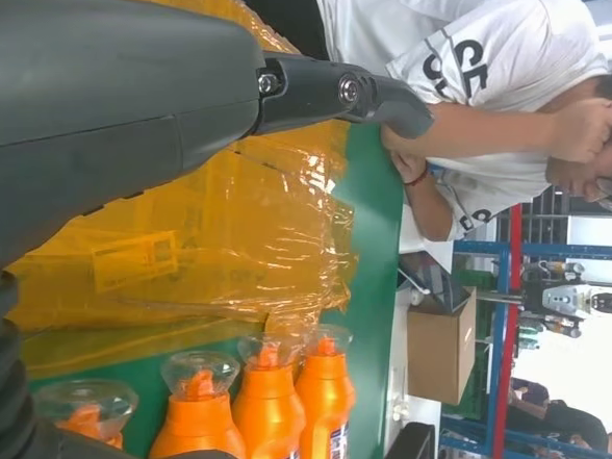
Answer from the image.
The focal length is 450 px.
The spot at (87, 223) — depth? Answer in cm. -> 30.1 cm
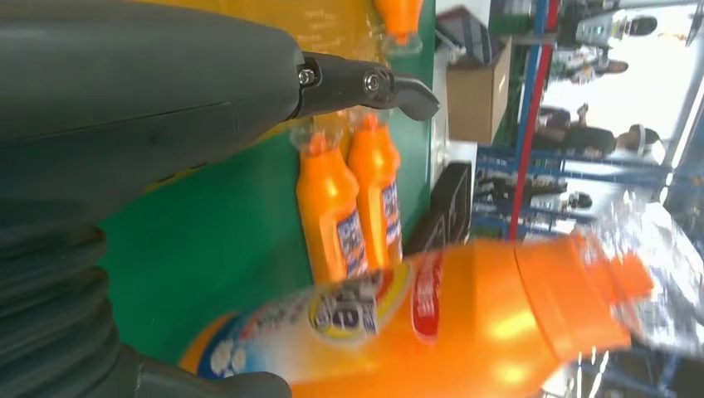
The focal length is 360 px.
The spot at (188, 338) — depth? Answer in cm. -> 31.6 cm
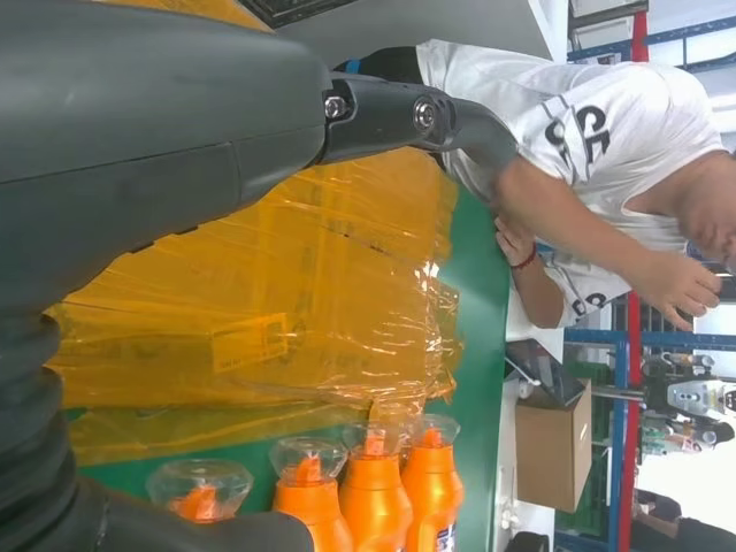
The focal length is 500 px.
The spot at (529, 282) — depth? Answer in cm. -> 99.3 cm
